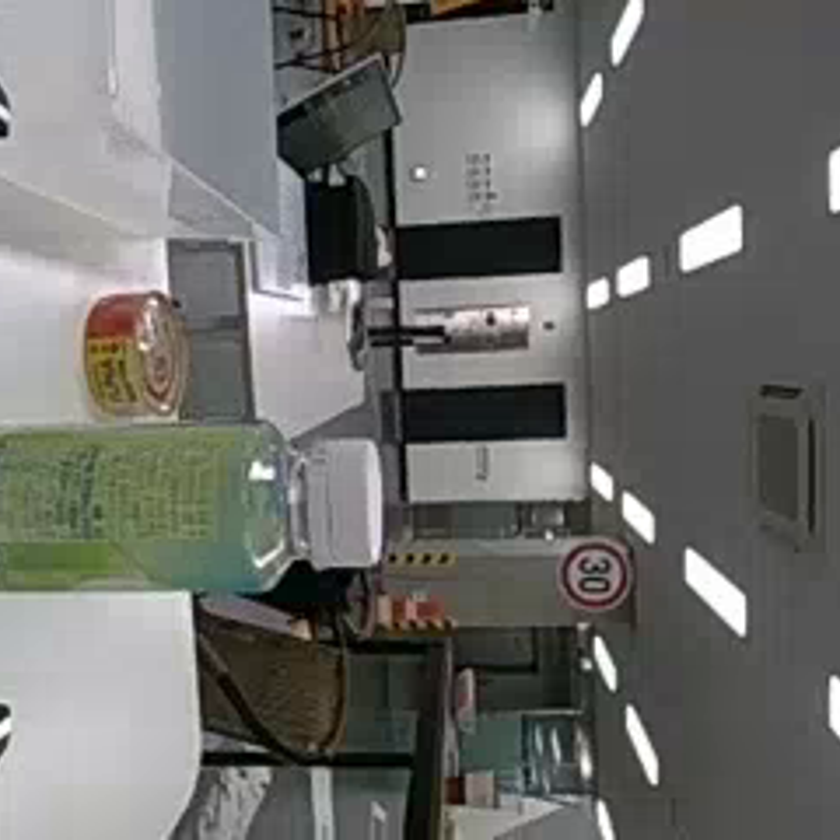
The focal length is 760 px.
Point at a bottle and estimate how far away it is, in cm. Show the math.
Pixel: (190, 509)
Opposite edges: (87, 428), (87, 586)
Apparent span = 586 - 428 = 158 px
Physical span ≈ 4.8 cm
Distance = focal length * physical span / apparent span = 760 * 4.8 / 158 = 23.1 cm
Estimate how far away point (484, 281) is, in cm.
744.9
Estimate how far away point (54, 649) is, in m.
0.401
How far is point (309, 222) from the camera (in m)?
1.502
